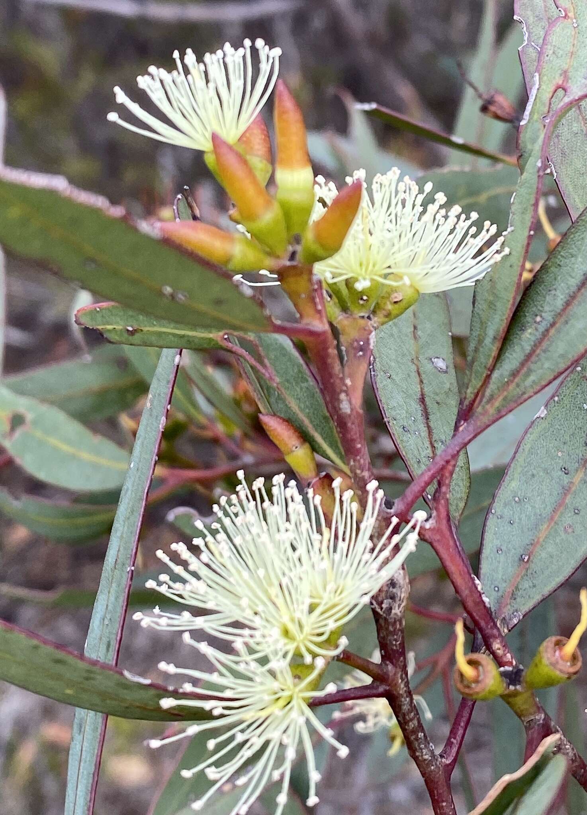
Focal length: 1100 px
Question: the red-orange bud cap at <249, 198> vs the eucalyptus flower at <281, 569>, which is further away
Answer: eucalyptus flower

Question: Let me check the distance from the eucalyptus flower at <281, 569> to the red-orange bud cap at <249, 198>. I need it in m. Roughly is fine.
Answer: 0.05

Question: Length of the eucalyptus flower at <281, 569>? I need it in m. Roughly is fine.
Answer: 0.04

